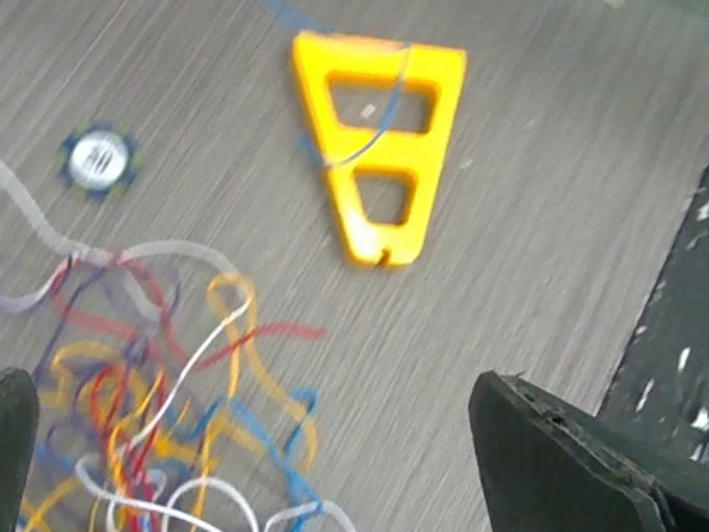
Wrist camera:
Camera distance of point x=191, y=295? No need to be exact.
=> Close to 0.36 m.
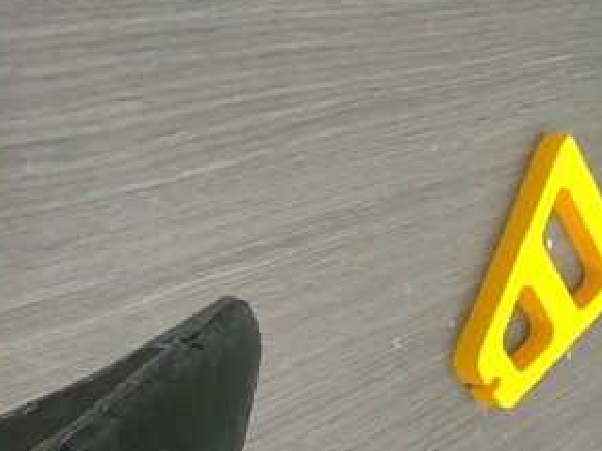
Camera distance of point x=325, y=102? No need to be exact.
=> Close to 0.35 m.
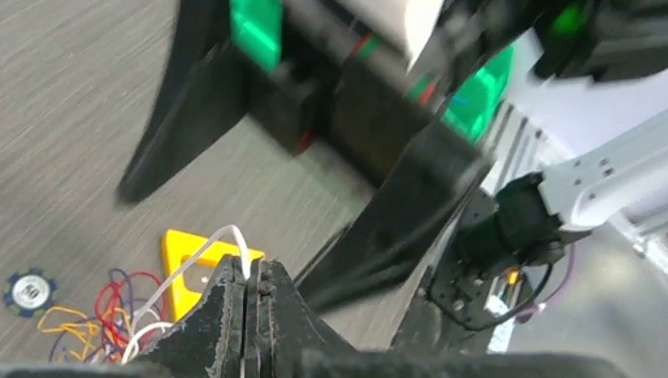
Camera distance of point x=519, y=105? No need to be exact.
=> Close to 0.92 m.
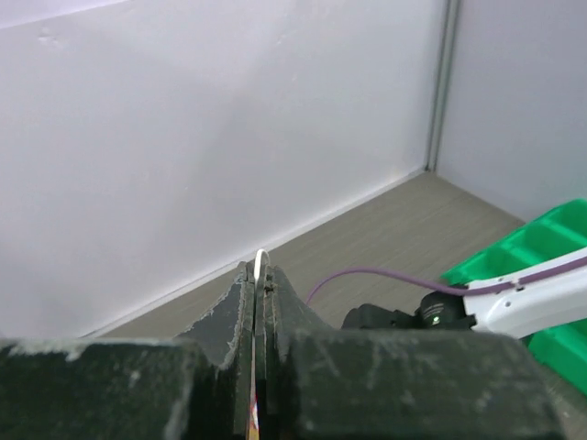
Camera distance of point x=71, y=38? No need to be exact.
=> Close to 0.57 m.
